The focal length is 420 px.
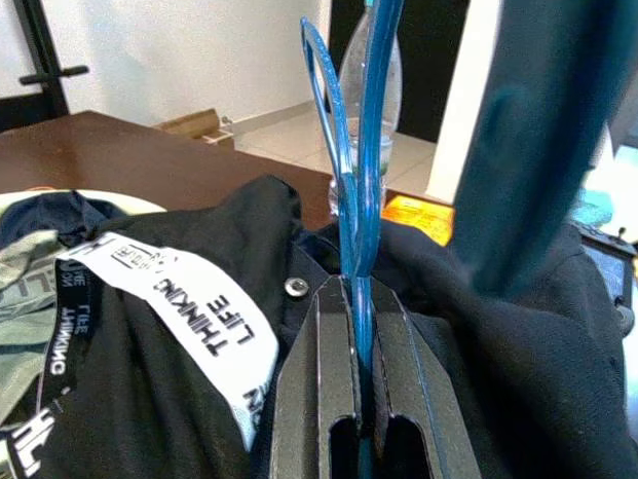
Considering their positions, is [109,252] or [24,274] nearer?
[109,252]

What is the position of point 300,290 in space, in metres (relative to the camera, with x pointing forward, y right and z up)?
(0.204, -0.009, -0.025)

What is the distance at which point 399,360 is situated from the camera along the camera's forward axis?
0.076m

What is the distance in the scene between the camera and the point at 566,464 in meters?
0.137

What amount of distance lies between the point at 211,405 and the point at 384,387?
9.2 cm

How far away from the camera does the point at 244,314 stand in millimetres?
172

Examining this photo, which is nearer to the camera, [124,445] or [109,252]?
[124,445]

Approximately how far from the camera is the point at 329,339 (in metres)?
0.080

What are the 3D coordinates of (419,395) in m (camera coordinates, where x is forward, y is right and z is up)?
(0.070, 0.017, -0.026)

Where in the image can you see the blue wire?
(359, 196)

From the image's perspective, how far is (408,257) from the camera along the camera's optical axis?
225 mm

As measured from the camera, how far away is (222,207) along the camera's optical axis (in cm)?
23.7

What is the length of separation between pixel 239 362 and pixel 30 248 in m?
0.317

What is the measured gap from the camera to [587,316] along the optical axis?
0.188 m

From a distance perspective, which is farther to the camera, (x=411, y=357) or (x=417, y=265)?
(x=417, y=265)

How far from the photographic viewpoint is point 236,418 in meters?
0.139

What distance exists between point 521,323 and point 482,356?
0.020 metres

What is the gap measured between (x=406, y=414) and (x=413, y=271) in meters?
0.155
